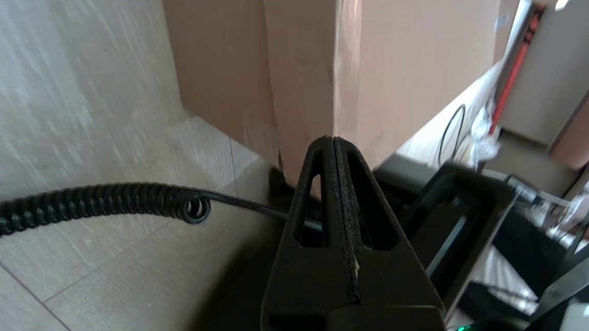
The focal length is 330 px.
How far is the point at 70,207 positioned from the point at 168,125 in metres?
0.125

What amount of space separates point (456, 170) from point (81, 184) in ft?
1.275

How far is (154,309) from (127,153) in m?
0.213

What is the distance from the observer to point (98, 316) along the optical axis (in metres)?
0.345

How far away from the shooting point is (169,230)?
1.229ft

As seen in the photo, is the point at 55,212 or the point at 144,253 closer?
the point at 55,212

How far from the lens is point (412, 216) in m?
0.373

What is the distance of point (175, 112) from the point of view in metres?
0.321

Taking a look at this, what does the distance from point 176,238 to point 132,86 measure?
184mm

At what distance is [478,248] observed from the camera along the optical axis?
33.3cm

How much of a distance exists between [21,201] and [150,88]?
12.8cm

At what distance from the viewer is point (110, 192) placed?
0.220 meters

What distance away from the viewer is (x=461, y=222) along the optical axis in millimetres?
349

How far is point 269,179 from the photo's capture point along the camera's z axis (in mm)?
481

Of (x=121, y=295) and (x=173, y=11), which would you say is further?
(x=121, y=295)

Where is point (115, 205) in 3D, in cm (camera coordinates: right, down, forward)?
(-11.7, 2.6, 22.2)

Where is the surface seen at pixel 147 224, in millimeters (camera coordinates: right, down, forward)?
(-151, 61, 347)

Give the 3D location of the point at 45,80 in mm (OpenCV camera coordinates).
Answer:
(-170, -58, 231)

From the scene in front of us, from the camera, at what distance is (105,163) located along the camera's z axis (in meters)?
0.288

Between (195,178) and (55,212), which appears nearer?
(55,212)

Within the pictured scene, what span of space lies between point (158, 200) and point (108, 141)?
0.101 m
